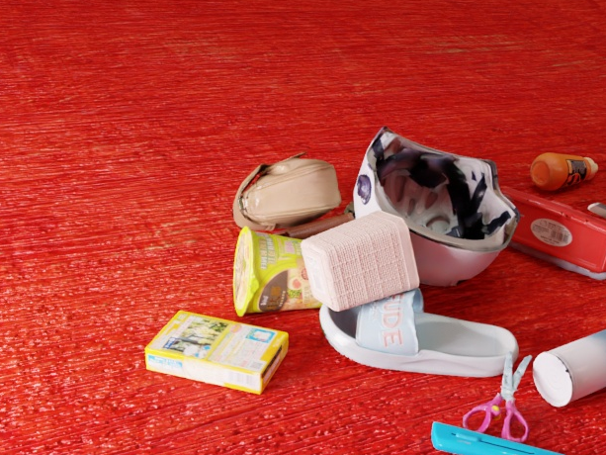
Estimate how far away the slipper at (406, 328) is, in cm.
108.7
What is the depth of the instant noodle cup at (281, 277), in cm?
114.7
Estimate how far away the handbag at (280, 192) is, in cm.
128.4
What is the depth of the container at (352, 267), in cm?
109.0
